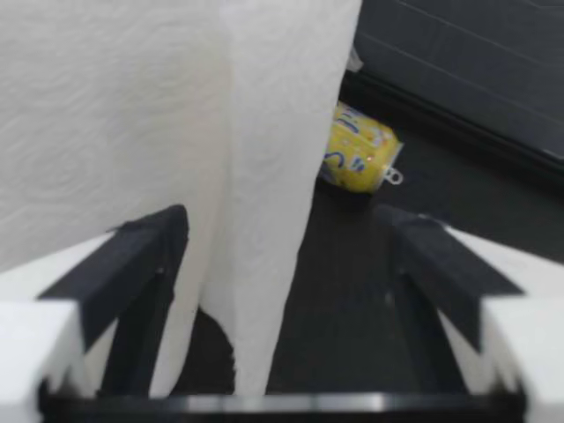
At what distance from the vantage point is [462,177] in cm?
57.2

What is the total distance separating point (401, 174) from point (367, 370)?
0.23 m

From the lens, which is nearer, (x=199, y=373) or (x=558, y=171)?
(x=199, y=373)

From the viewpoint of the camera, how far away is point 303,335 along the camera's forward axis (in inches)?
15.35

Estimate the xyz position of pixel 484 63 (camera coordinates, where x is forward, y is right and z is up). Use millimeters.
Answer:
(623, 228, 174)

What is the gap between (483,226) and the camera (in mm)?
521

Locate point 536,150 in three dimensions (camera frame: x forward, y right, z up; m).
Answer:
(0.631, 0.289, 0.078)

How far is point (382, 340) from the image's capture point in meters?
0.40

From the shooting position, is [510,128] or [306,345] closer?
[306,345]

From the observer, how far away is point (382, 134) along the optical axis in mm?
492

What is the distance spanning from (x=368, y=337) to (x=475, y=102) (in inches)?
14.60

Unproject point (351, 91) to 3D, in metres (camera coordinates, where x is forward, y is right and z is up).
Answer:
(0.646, 0.083, 0.148)

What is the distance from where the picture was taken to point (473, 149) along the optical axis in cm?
61.7

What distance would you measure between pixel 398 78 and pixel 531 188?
0.670ft

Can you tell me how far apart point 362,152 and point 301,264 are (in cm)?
11.5

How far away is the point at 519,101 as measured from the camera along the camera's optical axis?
626 mm

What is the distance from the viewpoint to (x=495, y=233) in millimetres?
519

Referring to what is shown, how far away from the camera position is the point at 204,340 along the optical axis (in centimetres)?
36.9

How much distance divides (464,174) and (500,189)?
0.04 m

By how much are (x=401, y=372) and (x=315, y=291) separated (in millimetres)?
84

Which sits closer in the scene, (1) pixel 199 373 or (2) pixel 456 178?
(1) pixel 199 373
